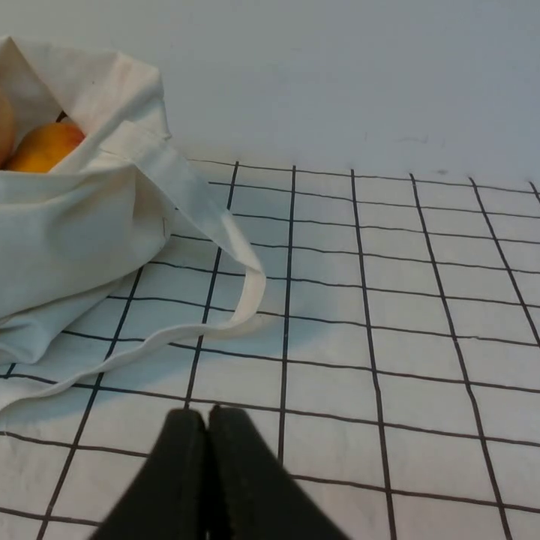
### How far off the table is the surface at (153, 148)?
101 millimeters

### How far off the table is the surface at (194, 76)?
71 millimeters

